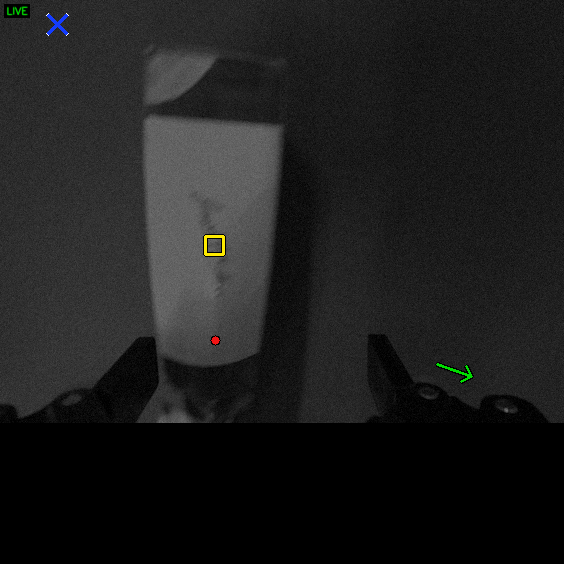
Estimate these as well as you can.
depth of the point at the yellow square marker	10.7 centimetres
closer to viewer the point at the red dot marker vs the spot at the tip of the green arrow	the point at the red dot marker
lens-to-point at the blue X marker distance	16.8 centimetres
